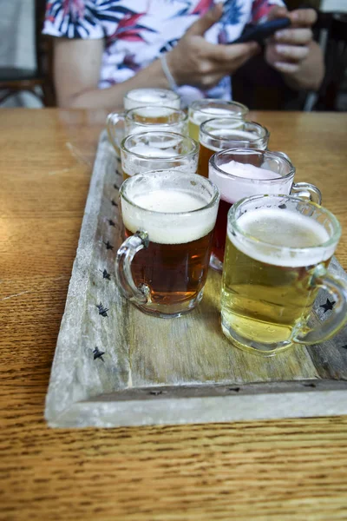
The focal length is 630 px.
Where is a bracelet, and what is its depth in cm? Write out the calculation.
Position in the image: (168, 73)
Edges: (160, 55), (175, 91)
Apparent span = √((175 − 160)² + (91 − 55)²) = 39 px
Physical span ≈ 5.1 cm
Depth = focal length × physical span ÷ apparent span = 630 × 5.1 ÷ 39 = 82.4 cm
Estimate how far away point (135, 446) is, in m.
0.378
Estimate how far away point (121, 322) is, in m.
0.439
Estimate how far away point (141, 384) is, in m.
0.402
